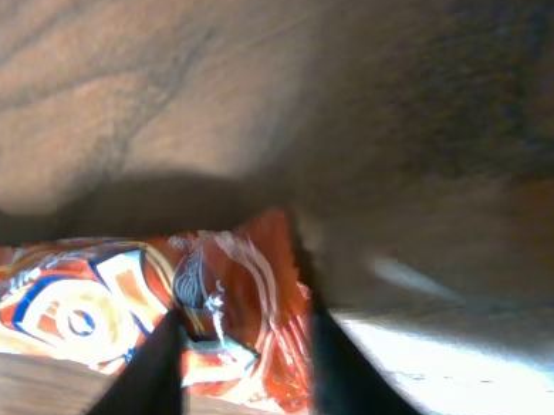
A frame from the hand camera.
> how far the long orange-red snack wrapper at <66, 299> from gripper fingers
The gap between the jaw tips and the long orange-red snack wrapper at <66, 299> is about 0.044 metres.
